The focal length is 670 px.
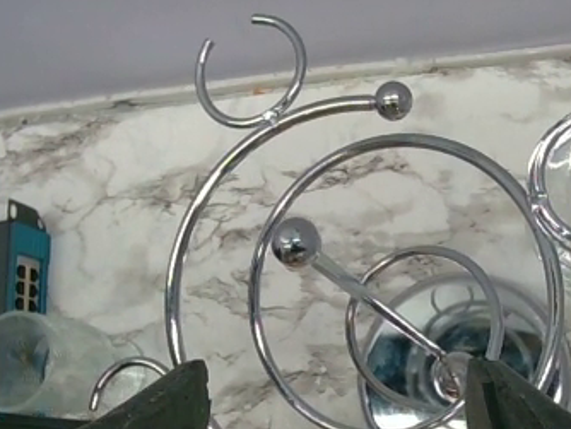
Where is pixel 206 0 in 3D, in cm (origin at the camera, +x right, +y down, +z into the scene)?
(-5.5, -15.1, 50.8)

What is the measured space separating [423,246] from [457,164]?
68 millimetres

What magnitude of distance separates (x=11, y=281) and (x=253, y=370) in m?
0.221

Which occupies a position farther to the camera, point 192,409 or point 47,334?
point 47,334

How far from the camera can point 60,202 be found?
63.5 cm

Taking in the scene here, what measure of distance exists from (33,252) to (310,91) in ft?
0.903

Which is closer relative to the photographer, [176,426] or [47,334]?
[176,426]

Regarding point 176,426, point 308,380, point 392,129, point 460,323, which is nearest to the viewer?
point 176,426

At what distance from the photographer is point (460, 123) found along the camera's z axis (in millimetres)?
503

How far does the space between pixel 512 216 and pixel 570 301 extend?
0.241ft

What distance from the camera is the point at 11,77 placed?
25.36 inches

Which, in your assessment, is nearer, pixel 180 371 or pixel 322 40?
pixel 180 371

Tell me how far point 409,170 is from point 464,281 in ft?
0.325

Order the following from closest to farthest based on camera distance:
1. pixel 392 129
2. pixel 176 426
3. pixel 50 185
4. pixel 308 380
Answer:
pixel 176 426 → pixel 308 380 → pixel 392 129 → pixel 50 185

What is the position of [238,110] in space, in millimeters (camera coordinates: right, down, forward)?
(-38, -87, 588)

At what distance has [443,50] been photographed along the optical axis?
52.5cm

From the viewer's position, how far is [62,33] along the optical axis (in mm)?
568

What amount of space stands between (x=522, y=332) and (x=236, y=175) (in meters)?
0.265

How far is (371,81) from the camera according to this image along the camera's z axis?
545mm

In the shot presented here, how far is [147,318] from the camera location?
1.846 feet

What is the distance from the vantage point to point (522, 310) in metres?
0.437

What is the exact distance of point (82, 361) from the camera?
19.03 inches

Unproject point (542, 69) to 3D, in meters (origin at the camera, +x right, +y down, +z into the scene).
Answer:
(0.191, -0.108, 0.491)
